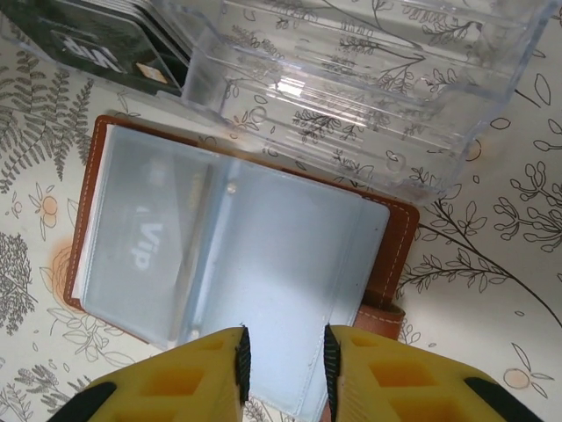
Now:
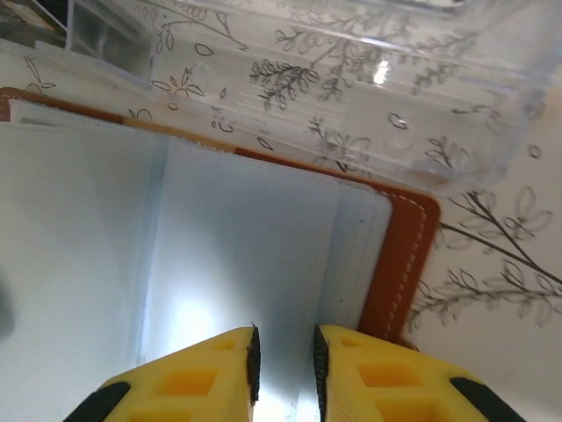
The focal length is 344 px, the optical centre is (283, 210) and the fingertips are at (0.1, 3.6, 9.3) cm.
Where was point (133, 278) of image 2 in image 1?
[194, 266]
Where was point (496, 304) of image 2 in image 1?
[453, 278]
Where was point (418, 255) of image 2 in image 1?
[404, 245]
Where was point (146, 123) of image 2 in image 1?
[212, 147]
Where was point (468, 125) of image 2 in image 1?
[436, 160]
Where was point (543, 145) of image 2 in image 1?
[480, 175]
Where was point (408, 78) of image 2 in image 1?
[400, 129]
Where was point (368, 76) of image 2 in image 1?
[374, 125]
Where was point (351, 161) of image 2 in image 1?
[360, 180]
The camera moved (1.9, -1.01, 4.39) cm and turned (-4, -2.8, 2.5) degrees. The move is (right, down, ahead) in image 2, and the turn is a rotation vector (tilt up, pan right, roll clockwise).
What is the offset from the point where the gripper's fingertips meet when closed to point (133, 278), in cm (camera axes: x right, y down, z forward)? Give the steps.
Match in image 1: (194, 266)
Lens distortion: small
With the camera's turn undone = (194, 266) rotated by (4, 2.8, -2.5) degrees = (214, 244)
Parallax in x = 214 - 133 = 81 px
Pixels from centre = 214 - 283 = -69 px
Depth = (focal length * move right - pixels from centre * move ahead) / parallax = (344 * 1.9 - (-69) * 4.39) / 81 = (653.6 - (-302.91)) / 81 = 956.51 / 81 = 11.8 cm
Right of the camera = (x - centre x) * depth / focal length = (133 - 283) * 11.8 / 344 = -5.1 cm
Down from the camera = (y - centre y) * depth / focal length = (278 - 210) * 11.8 / 344 = 2.3 cm
From the fingertips = (right, down, depth) - fingertips = (-5.1, 2.3, 11.8) - (0.1, 3.6, 9.3) = (-5.2, -1.3, 2.5) cm
Would closing now pinch that exact spot? no
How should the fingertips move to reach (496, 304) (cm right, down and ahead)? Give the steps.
Match in image 1: (453, 278)
Lens distortion: small
With the camera's turn undone = (453, 278) rotated by (4, 2.8, -2.5) degrees = (475, 247)
Parallax in y = 247 - 304 = -57 px
Pixels from centre = 247 - 210 = 37 px
Depth = (focal length * move down - pixels from centre * move ahead) / parallax = (344 * (-1.01) - 37 * 4.39) / (-57) = (-347.44 - 162.43) / (-57) = -509.87 / (-57) = 8.9 cm
Right of the camera = (x - centre x) * depth / focal length = (496 - 283) * 8.9 / 344 = 5.5 cm
Down from the camera = (y - centre y) * depth / focal length = (304 - 210) * 8.9 / 344 = 2.4 cm
From the fingertips = (right, down, depth) - fingertips = (5.5, 2.4, 8.9) - (0.1, 3.6, 9.3) = (5.4, -1.2, -0.4) cm
Would closing now pinch that exact spot? no
